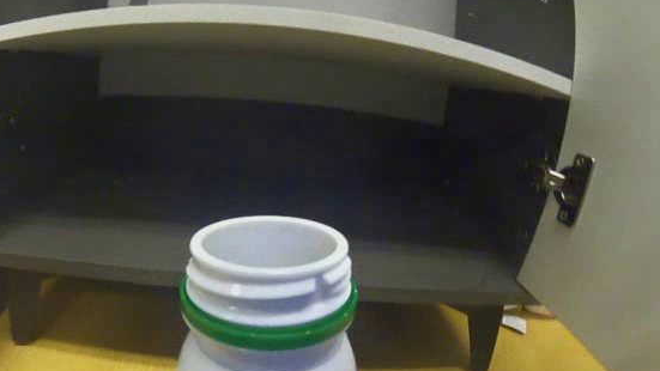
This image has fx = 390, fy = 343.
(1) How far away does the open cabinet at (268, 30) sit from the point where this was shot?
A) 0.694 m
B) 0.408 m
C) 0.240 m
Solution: C
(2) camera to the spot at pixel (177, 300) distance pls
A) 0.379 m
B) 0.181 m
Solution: A
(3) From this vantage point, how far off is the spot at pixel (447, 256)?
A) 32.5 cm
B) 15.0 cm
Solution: A
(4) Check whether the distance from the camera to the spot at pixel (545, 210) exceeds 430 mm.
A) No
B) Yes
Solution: A
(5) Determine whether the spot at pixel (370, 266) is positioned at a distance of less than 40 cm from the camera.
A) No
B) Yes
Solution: B
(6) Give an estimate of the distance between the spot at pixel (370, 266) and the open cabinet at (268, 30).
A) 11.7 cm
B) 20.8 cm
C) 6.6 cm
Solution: B
